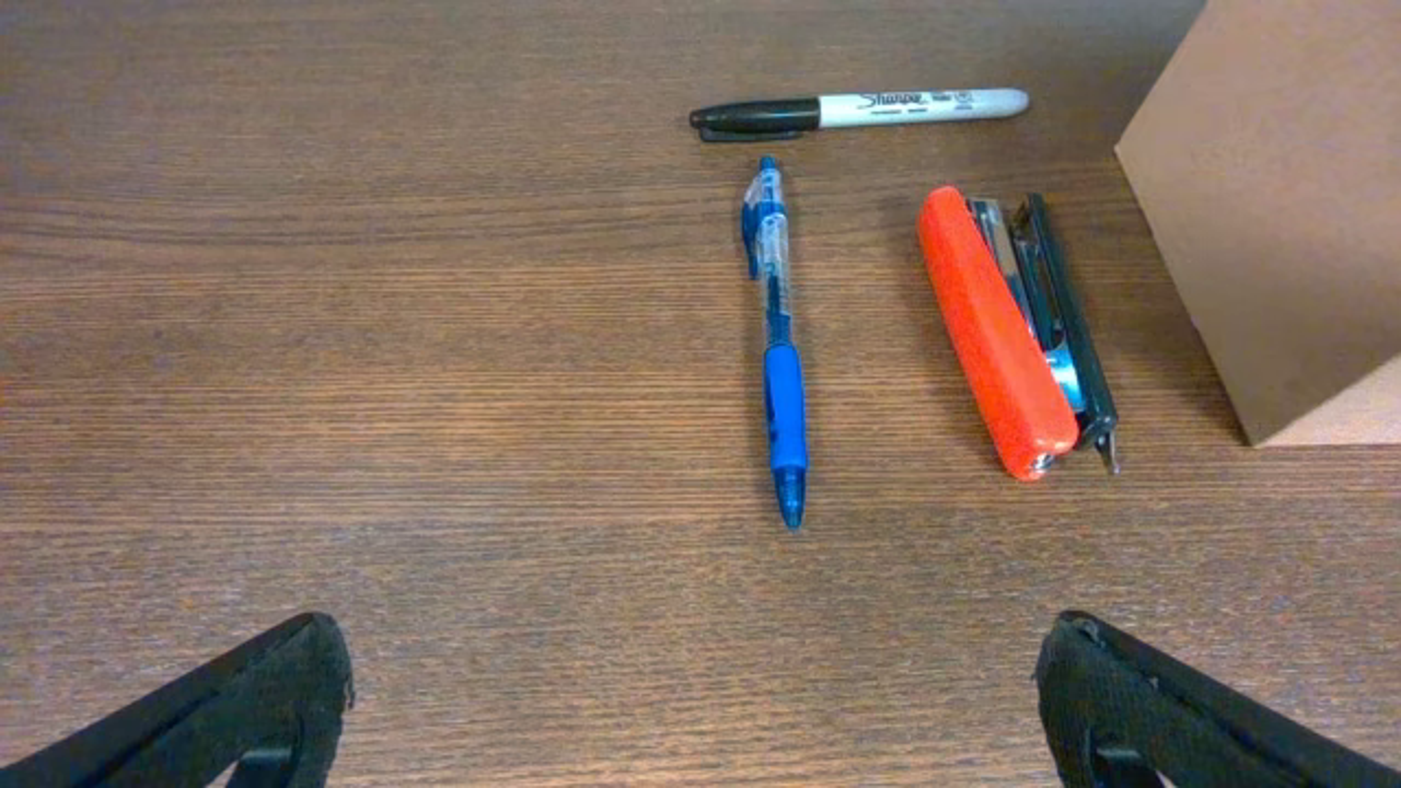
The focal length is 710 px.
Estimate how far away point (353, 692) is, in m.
0.18
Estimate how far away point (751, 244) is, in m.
0.25
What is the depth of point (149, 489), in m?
0.21
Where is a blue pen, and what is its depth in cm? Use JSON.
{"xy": [767, 217], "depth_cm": 25.1}
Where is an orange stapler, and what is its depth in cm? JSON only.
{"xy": [1010, 305], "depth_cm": 21.7}
